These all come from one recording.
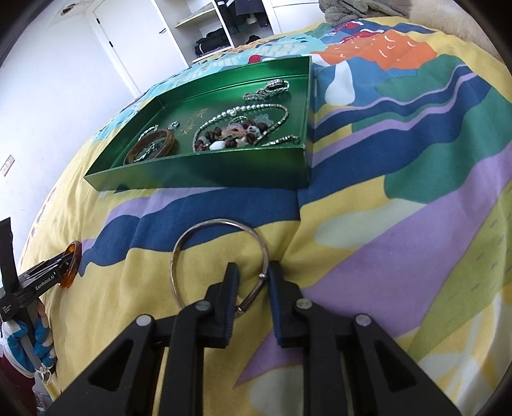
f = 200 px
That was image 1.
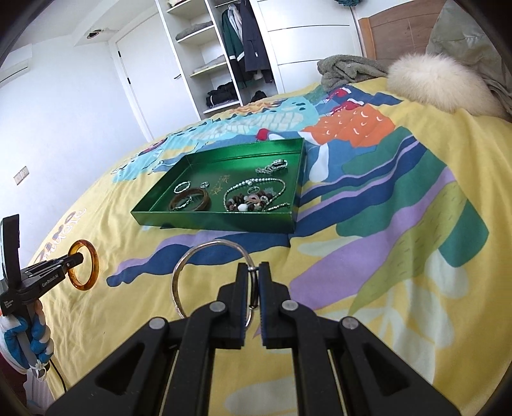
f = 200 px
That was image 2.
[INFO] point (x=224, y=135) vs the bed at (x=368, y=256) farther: point (x=224, y=135)
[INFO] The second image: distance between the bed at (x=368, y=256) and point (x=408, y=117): 0.264 metres
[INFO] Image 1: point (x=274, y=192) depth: 0.128 metres
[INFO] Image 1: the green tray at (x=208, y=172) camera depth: 0.134 metres
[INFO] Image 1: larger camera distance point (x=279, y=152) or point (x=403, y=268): point (x=279, y=152)
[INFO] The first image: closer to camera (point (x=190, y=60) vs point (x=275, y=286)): point (x=275, y=286)
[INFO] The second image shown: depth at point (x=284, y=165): 0.344 metres
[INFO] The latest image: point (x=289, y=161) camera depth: 0.363 metres
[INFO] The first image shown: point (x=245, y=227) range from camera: 0.120 metres
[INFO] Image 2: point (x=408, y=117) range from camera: 0.227 metres
